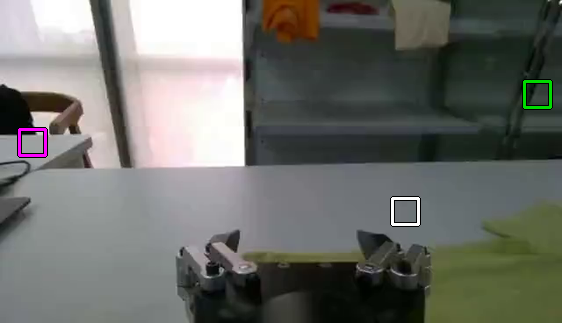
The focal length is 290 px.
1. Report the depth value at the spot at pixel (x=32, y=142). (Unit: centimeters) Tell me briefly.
Approximately 58.7 cm.
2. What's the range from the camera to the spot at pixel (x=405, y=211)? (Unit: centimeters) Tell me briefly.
Close to 38.1 cm.
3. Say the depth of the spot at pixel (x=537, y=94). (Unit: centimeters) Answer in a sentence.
It's 154.2 cm away.
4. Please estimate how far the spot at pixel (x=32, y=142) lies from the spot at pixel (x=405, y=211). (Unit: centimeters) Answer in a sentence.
It comes to 71.2 cm.
